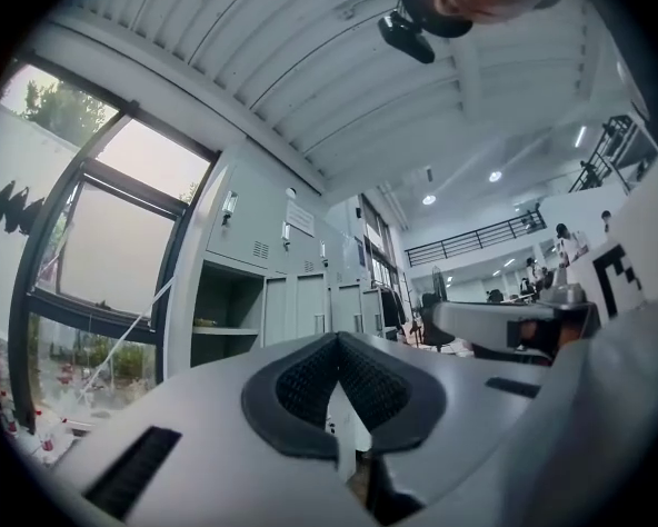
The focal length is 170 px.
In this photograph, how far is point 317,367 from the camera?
8.6 cm

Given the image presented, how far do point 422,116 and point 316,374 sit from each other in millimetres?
2052

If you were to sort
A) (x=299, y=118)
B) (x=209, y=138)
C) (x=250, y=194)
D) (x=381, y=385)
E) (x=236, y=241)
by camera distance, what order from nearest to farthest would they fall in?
(x=381, y=385) < (x=236, y=241) < (x=250, y=194) < (x=209, y=138) < (x=299, y=118)

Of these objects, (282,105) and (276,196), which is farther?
(282,105)

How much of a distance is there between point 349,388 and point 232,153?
1.622 meters

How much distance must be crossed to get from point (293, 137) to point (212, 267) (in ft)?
5.263

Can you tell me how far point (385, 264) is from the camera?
15.684ft

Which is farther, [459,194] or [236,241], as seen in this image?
[459,194]

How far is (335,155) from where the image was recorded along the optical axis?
5.497ft

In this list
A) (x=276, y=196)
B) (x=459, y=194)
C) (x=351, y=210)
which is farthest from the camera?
(x=459, y=194)

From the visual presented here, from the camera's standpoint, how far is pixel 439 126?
1184 millimetres

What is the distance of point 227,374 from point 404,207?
21.706ft

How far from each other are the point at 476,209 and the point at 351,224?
593.0 centimetres

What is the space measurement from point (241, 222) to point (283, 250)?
22.7cm

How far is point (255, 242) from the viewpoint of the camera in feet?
2.108

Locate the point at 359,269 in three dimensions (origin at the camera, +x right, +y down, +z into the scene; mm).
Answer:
(290, 59, 1577)

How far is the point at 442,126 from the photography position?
117.0 centimetres

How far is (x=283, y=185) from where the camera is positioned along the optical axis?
5.067 ft

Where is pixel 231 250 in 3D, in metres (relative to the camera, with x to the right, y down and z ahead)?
(-0.347, -0.042, 0.554)

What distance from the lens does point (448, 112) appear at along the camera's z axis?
1.052 meters

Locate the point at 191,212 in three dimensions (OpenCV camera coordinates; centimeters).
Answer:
(-98.6, -34.6, 98.3)

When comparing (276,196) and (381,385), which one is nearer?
(381,385)

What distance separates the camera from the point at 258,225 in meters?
0.673
